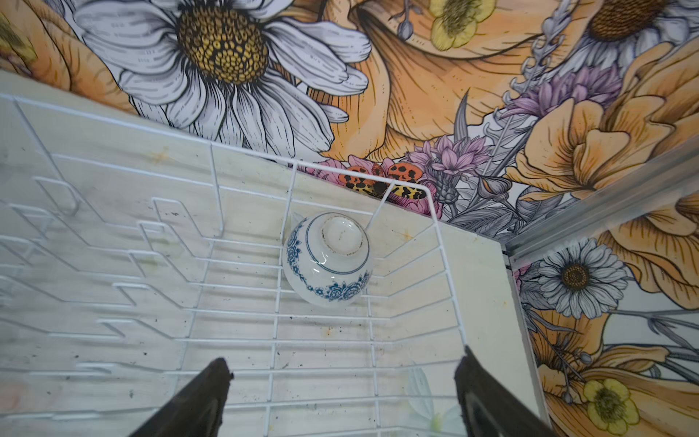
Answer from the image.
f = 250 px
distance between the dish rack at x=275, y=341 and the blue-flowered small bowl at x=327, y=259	4.2 inches.
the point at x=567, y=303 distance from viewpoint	15.9 inches.
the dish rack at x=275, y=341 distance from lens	10.7 inches.
